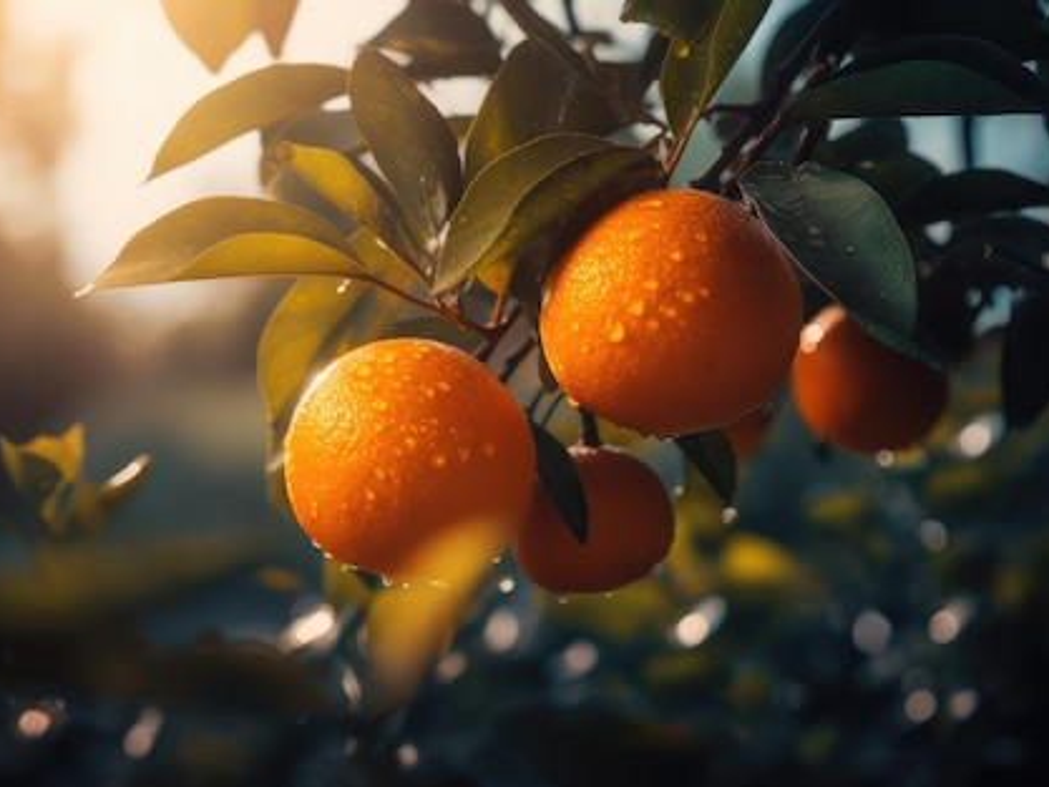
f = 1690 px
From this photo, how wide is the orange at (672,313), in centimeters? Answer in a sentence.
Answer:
To grasp the orange at (672,313), the gripper must open about 7.3cm.
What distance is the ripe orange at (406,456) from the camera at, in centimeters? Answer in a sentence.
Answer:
The depth of the ripe orange at (406,456) is 48.0cm.
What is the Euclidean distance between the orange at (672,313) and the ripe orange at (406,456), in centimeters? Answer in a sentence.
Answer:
The distance from the orange at (672,313) to the ripe orange at (406,456) is 8.5cm.
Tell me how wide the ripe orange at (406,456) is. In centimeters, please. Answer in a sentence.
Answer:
The breadth of the ripe orange at (406,456) is about 7.1cm.
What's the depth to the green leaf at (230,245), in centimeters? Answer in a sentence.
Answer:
The camera depth at the green leaf at (230,245) is 48.7cm.
